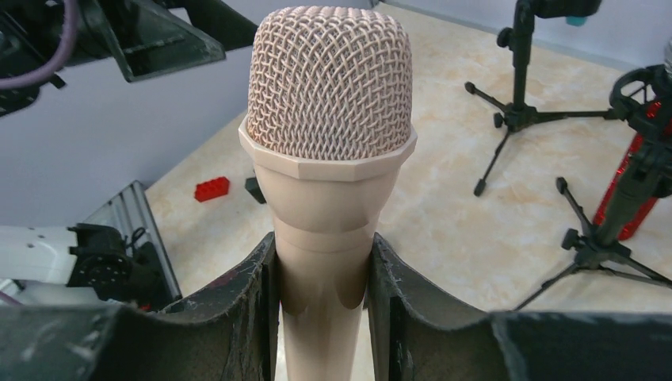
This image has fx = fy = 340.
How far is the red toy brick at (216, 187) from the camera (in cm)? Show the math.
True size ≈ 7.0 cm
Edge pixels: (194, 194), (229, 184)
Size in pixels = sqrt((229 - 194)^2 + (194 - 184)^2) = 36 px
Depth = focal length * true size / size in pixels = 340 * 7.0 / 36 = 66.1 cm
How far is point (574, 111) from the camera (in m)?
0.45
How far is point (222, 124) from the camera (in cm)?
81.4
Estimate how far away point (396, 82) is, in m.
0.09
